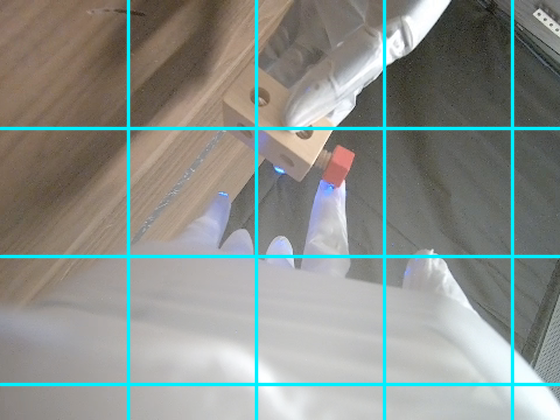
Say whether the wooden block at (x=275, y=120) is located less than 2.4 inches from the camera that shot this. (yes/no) No
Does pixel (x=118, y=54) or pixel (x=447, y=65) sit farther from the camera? Pixel (x=447, y=65)
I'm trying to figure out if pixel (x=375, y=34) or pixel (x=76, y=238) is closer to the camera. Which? Pixel (x=375, y=34)
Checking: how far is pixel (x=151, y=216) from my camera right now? 13.0 inches
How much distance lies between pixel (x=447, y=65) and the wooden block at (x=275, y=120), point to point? 35.2 inches
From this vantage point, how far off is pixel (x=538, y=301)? 25.1 inches
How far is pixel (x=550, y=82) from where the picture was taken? 31.7 inches
